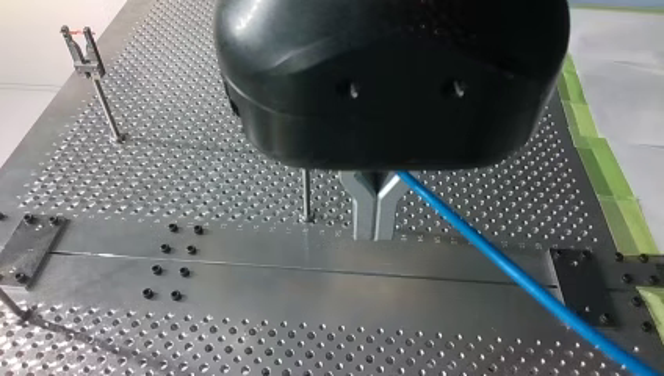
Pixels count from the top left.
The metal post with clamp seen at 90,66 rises 16cm from the table.
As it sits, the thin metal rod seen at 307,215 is 4cm tall.
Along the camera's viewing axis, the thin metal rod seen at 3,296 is 46cm out.
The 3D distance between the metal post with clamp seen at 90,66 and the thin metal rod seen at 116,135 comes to 12cm.
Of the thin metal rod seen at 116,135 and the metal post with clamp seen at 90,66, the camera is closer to the metal post with clamp.
